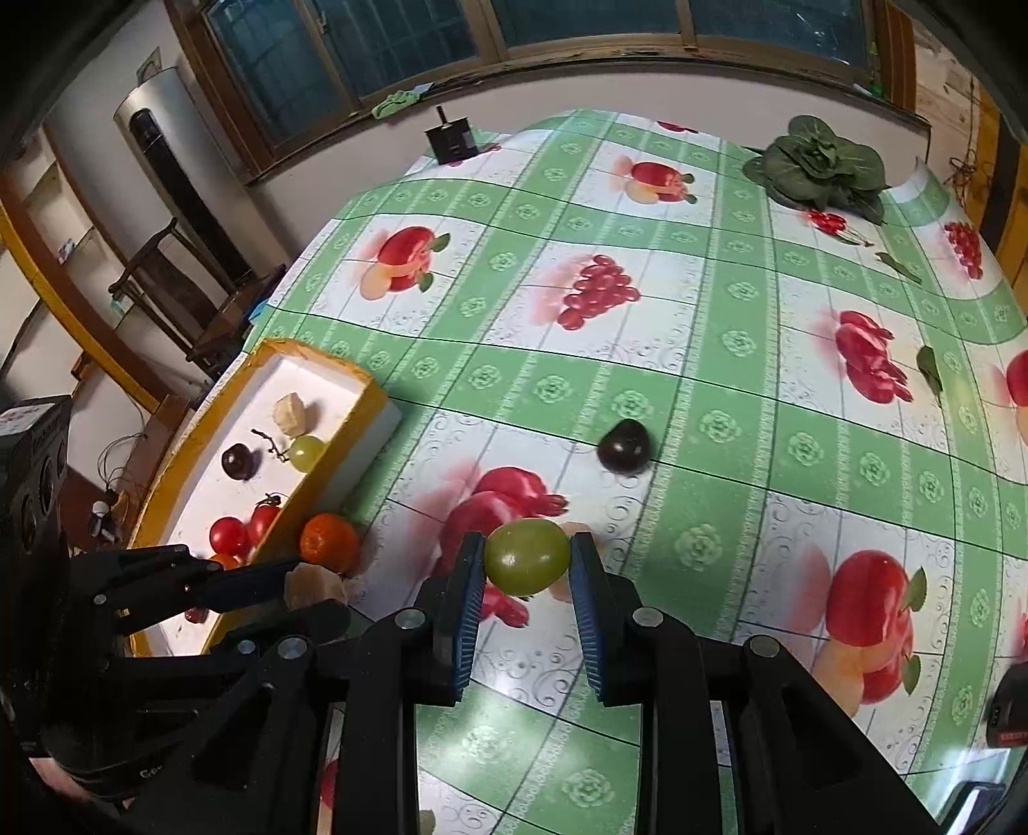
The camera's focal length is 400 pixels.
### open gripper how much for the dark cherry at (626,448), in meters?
That'd be about 0.027 meters.

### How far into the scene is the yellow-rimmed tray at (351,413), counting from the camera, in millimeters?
213 millimeters or so.

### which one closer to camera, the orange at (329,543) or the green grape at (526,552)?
the green grape

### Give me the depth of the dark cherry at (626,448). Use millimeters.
186 millimeters.

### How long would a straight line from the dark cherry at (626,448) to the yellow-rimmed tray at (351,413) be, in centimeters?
It's about 15.3 centimeters.

